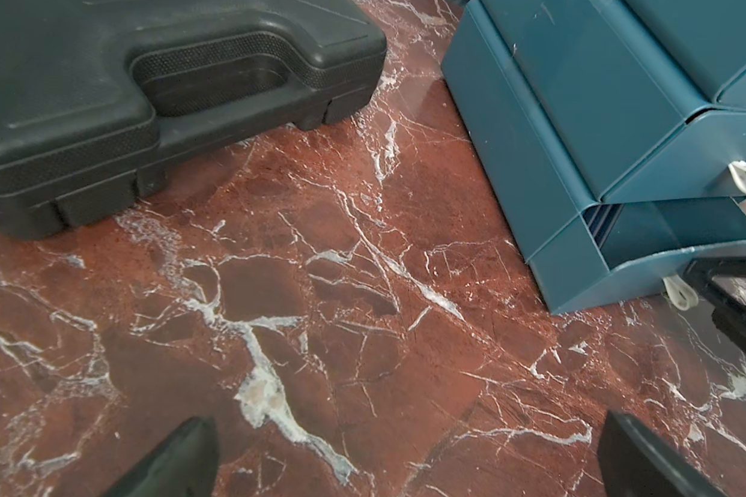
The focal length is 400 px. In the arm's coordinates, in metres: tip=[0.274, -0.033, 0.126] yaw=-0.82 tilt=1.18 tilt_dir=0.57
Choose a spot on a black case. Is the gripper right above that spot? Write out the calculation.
Black case: pixel (103, 33)
Spot straight below the gripper: (303, 485)
Error right in the picture ≈ -0.136 m
Error up in the picture ≈ 0.164 m
Picture right, in the arm's axes = (cos(yaw), sin(yaw)) = (cos(-0.82), sin(-0.82)) = (0.682, -0.731)
Picture up, in the arm's axes = (-sin(yaw), cos(yaw)) = (0.731, 0.682)
Move = error right * picture right + error up * picture up = -0.136 * (0.682, -0.731) + 0.164 * (0.731, 0.682) = (0.027, 0.211) m
Target = tip + move = (0.274, -0.033) + (0.027, 0.211) = (0.301, 0.178) m
Length of the move = sqrt(0.027^2 + 0.211^2) = 0.213 m
Lined up (within 0.02 m)? 0.213 >= 0.02, so no
